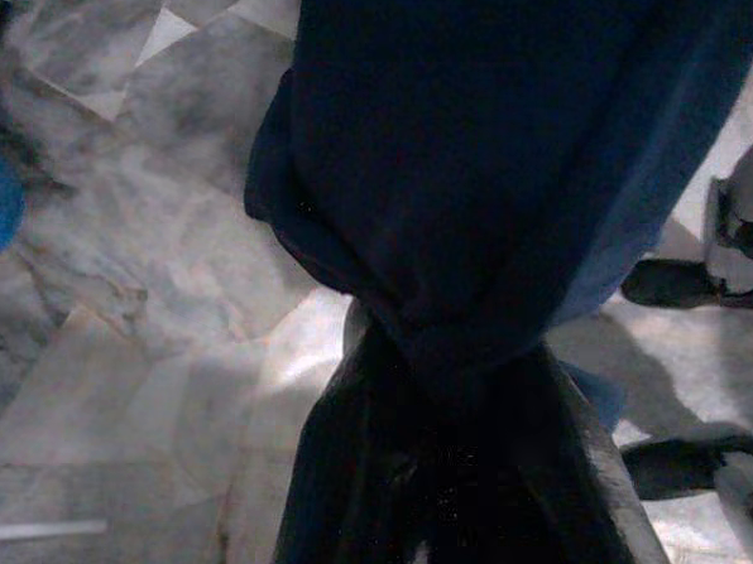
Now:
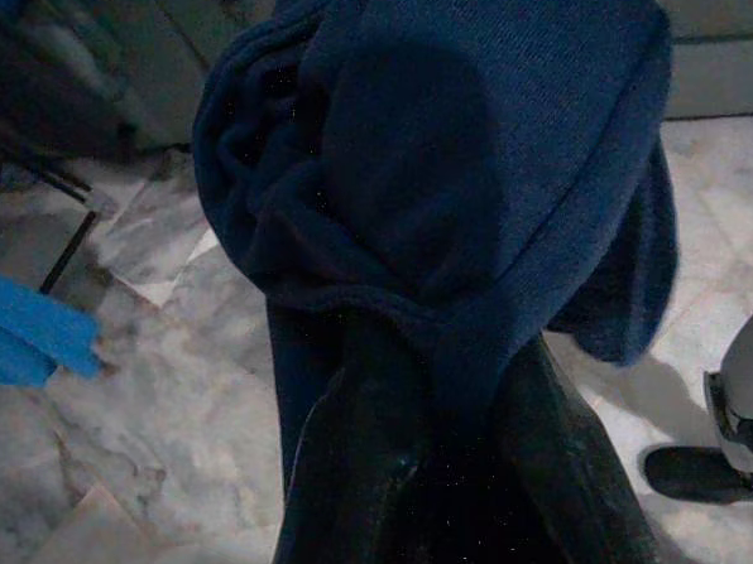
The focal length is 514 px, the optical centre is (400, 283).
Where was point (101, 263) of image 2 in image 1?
[31, 68]
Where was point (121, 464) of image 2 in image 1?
[100, 286]
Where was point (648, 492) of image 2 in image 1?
[620, 301]
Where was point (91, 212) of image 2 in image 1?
[3, 1]
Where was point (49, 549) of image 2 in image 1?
[45, 363]
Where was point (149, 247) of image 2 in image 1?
[85, 51]
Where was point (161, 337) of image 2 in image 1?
[118, 155]
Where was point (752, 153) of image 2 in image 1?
out of view
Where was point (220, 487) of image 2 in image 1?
[204, 305]
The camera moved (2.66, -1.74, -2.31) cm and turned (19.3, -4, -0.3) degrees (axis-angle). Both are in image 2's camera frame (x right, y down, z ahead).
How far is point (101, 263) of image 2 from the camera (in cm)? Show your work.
Match in image 1: (31, 68)
Lens distortion: small
With the camera's turn undone = (31, 68) rotated by (-19.3, 4, 0.3) degrees = (108, 256)
Disparity in x = 108 - 101 = 7 px, too small to triangulate
Depth ~ 118.0 cm
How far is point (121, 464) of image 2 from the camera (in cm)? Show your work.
Match in image 1: (100, 286)
Lens distortion: small
With the camera's turn undone = (100, 286) rotated by (-19.3, 4, 0.3) degrees = (130, 461)
Disparity in x = 130 - 121 = 9 px, too small to triangulate
Depth ~ 89.2 cm
